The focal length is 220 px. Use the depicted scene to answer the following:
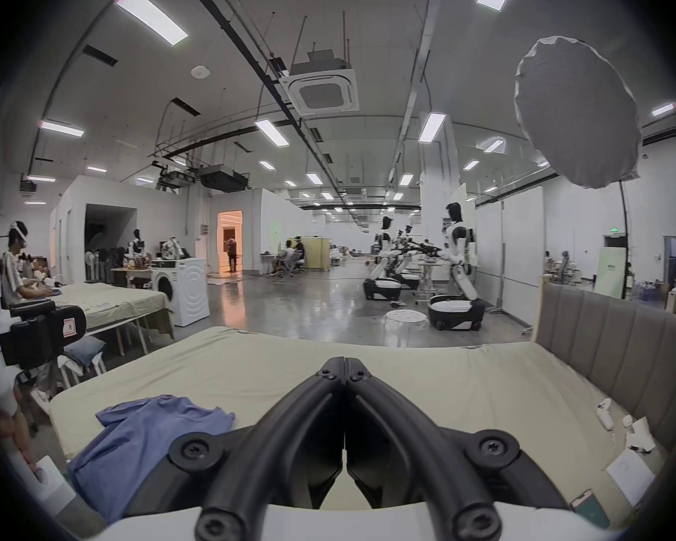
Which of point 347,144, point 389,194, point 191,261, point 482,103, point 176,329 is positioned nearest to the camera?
point 176,329

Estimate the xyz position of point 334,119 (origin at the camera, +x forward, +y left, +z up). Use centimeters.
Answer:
(603.4, 13.5, 497.8)

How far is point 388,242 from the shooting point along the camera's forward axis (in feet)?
12.702

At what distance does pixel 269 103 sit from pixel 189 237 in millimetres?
5234

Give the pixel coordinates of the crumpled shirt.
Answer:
(148,443)

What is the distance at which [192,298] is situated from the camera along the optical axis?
7.872ft

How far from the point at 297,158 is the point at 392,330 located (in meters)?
8.130

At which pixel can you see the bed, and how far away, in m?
(432,375), 0.753 m

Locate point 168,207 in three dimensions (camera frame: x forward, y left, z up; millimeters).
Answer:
(5842, 5943, 2200)

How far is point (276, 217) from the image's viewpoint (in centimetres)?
798.8

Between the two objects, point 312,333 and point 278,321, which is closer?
point 312,333

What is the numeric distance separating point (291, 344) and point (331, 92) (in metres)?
3.296

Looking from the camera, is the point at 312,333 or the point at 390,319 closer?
the point at 390,319

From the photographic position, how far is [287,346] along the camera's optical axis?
1054 millimetres

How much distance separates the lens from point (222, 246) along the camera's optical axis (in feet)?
24.968

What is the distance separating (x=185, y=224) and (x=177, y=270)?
5.978 meters

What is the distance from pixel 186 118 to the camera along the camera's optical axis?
15.163ft

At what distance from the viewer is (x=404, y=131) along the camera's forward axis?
4.945 m

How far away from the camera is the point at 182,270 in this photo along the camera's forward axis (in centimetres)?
221.3
